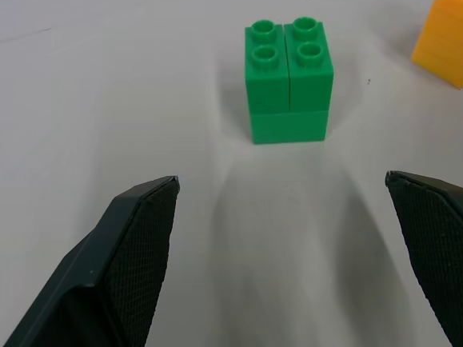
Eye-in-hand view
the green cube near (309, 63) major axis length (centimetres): 3.6
